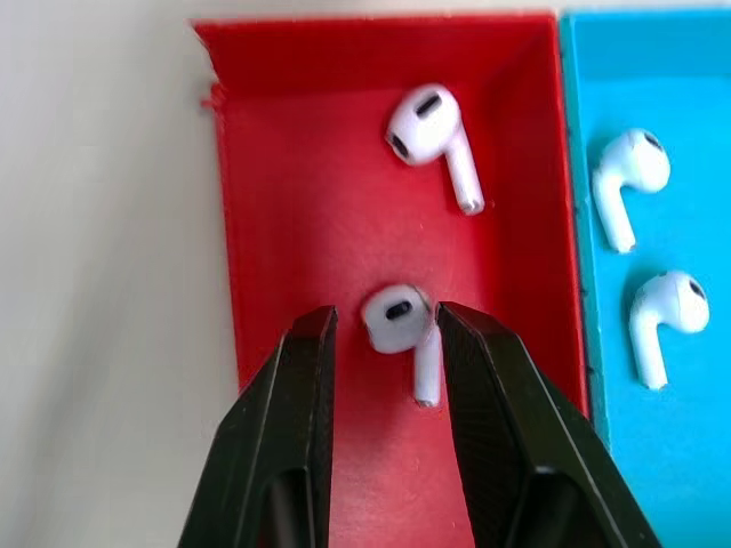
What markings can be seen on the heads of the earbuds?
They have small, dark oval patches on their white surfaces.

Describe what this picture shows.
A black two-fingered gripper reaches over one of four white wireless earbuds, which are split evenly between a red tray and a blue tray on a pale surface.

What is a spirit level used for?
Checking if a surface is level

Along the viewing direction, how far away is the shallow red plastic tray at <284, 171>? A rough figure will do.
around 0.12 m

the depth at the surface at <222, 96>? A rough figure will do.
around 0.12 m

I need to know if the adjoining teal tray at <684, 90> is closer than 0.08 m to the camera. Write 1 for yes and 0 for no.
0

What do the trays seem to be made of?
Thin, smooth plastic

